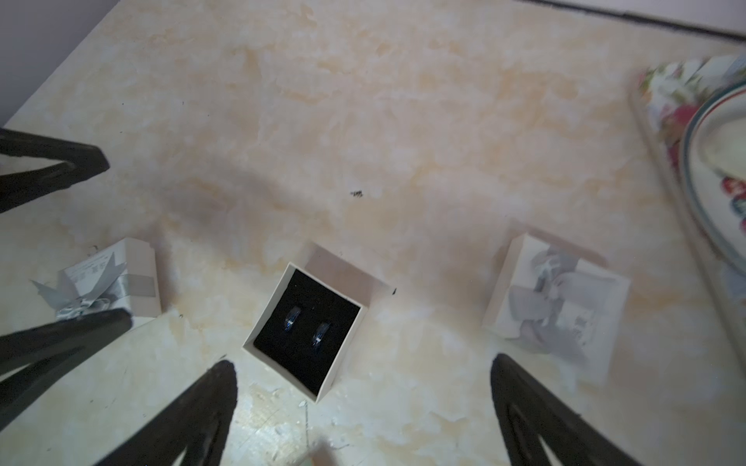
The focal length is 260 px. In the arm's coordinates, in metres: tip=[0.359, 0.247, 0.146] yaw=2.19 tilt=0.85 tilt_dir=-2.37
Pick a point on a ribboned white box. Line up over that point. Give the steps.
Ribboned white box: at (120, 282)
Spot straight below the gripper: (391, 351)
Offset right in the picture ≈ -0.237 m
Offset up in the picture ≈ 0.050 m
Picture right, in the arm's axes = (cos(yaw), sin(yaw)) = (cos(2.19), sin(2.19)) = (-0.580, 0.814)
Picture up, in the arm's axes = (-sin(yaw), cos(yaw)) = (-0.814, -0.580)
Move = offset right × picture right + offset up × picture up = -0.237 × (-0.580, 0.814) + 0.050 × (-0.814, -0.580) = (0.097, -0.222) m
New position = tip + move = (0.359, 0.247) + (0.097, -0.222) = (0.456, 0.025) m
Distance to move = √(0.097² + (-0.222)²) = 0.242 m
Lined up to begin with (within 0.02 m)? 0.242 ≥ 0.02, so no
